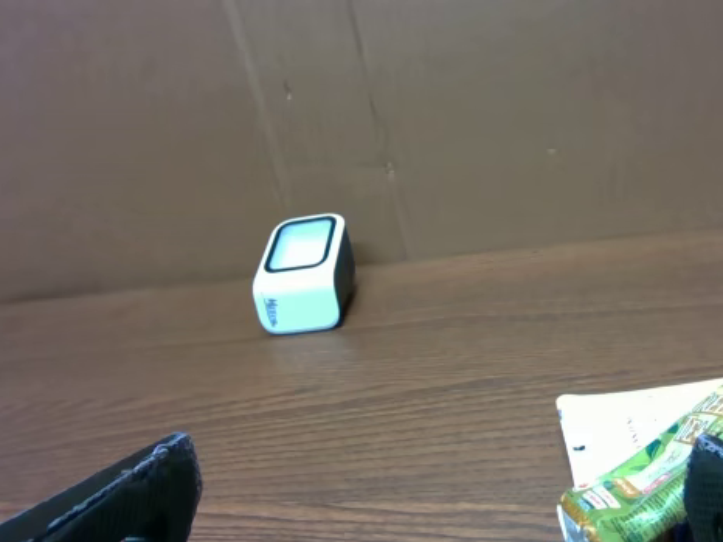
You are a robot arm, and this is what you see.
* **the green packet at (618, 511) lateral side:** right
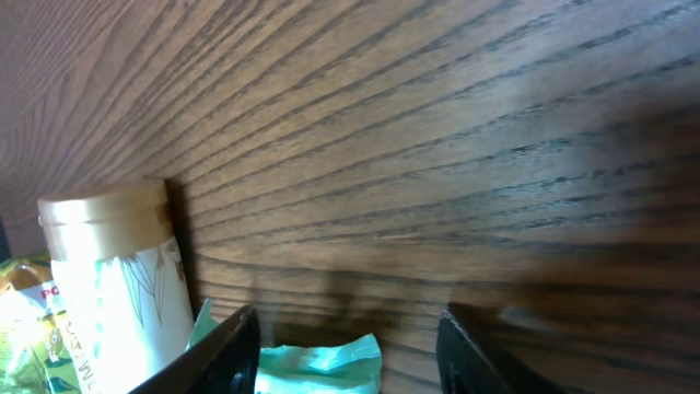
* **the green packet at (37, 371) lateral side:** left
